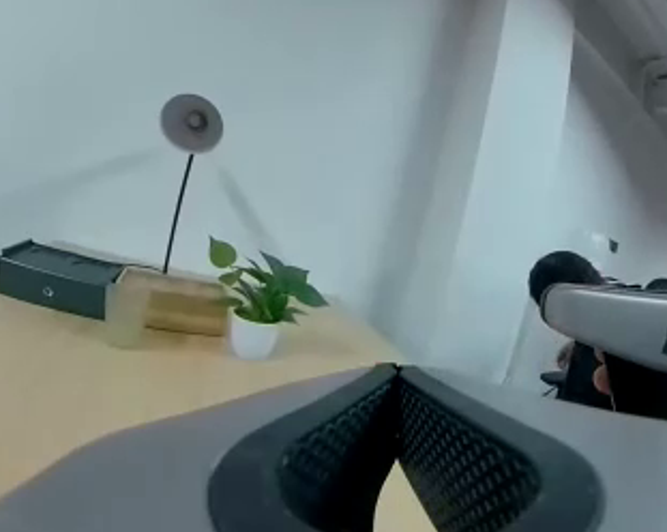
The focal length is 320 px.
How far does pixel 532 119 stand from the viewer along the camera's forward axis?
1159 millimetres

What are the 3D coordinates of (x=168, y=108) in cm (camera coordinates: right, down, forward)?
(-35.6, -31.5, 60.8)

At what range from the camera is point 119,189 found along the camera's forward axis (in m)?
0.95

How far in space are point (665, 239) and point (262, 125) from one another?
4136 mm

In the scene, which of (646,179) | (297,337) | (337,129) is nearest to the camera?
(297,337)

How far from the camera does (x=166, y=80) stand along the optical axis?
92.1cm

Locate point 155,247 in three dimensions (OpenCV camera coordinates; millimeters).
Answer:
(-584, -47, 1027)

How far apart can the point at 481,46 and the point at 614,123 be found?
1636 mm

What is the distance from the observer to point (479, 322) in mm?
1246

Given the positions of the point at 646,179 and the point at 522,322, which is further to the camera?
the point at 646,179

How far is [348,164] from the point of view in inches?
46.39

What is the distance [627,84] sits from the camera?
1.66 metres

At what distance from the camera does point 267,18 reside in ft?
3.15

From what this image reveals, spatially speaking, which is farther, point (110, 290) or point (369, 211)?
point (369, 211)

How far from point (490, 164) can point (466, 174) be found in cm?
11.0

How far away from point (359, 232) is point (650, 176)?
308.0 centimetres

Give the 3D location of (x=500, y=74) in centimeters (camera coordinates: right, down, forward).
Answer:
(67.0, -78.4, 106.3)

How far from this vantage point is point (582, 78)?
1.56 m

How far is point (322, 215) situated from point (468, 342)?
0.77 m

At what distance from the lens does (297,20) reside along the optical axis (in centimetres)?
99.4

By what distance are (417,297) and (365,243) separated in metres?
0.30

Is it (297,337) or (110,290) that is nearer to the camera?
(110,290)

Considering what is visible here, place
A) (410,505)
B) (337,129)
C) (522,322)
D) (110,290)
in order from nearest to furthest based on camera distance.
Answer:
(410,505), (110,290), (337,129), (522,322)
